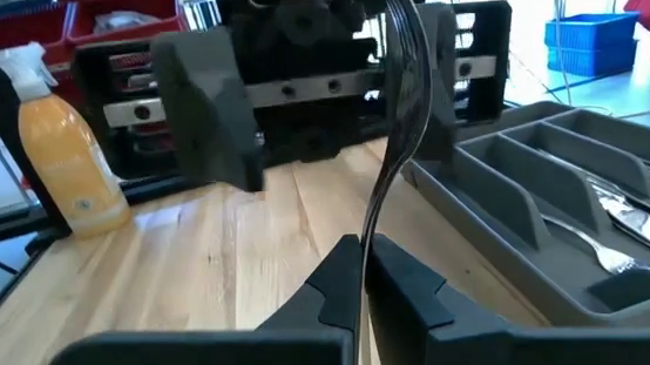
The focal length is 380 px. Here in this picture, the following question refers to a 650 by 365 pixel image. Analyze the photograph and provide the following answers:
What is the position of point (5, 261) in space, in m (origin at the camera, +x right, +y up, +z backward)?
(-0.446, -0.110, -0.527)

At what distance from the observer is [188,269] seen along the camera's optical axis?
417 mm

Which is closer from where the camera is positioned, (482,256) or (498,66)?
(498,66)

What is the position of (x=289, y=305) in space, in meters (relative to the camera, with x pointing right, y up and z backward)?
(-0.006, -0.021, -0.064)

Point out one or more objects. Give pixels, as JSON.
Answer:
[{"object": "fork", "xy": [405, 87]}]

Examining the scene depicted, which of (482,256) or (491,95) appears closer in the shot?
(491,95)

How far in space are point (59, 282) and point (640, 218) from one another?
0.605 metres

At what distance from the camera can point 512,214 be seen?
1.154ft

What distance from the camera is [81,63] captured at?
0.147 metres

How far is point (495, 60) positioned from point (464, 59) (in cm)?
1.5

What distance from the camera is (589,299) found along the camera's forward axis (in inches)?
10.64

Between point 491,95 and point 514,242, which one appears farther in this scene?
point 514,242

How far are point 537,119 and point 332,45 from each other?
17.20 inches

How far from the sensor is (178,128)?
0.477ft

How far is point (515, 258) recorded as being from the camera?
272 mm

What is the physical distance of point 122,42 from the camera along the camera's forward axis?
0.471 ft

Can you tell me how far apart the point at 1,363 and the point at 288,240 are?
0.283 m

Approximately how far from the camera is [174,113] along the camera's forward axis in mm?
143
